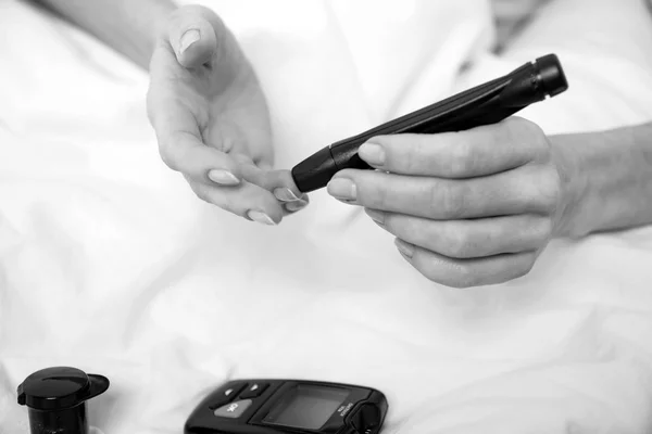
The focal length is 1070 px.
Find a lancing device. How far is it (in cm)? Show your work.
Position in the image: (442, 117)
Endpoints: (292, 176), (562, 72)
Apparent span = sqrt((562 - 292)**2 + (176 - 72)**2) = 289 px
Physical span ~ 11.0 cm
Depth = focal length * physical span / apparent span = 1070 * 11.0 / 289 = 40.7 cm
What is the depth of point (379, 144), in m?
0.412
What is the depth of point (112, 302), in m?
0.473
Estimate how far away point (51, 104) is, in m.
0.536
